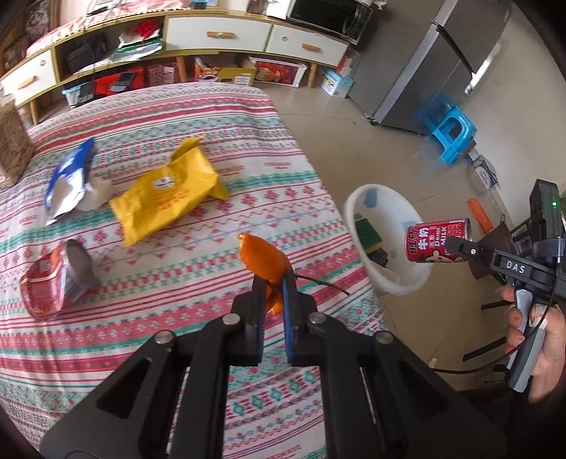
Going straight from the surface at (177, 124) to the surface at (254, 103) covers 15.6 cm.
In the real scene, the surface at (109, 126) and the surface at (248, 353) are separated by 35.5 cm, point to point.
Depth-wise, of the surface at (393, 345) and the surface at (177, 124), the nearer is the surface at (393, 345).
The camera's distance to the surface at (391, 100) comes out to 97.7 cm.
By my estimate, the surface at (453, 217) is 99.0 cm from the camera.
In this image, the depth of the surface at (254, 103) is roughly 35.9 cm.
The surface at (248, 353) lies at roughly 6.2 cm from the camera.
